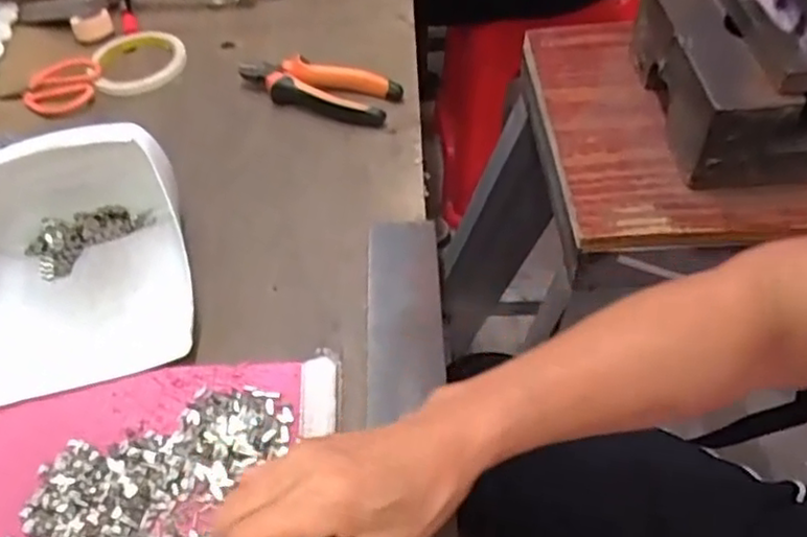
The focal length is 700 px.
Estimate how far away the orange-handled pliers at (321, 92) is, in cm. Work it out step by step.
Opposite edges: (239, 66), (400, 101)
Real span across the line of sight ≈ 14.8 cm
Apparent span = sqrt((400 - 239)^2 + (101 - 66)^2) = 165 px
Distance = focal length * real span / apparent span = 700 * 14.8 / 165 = 62.8 cm
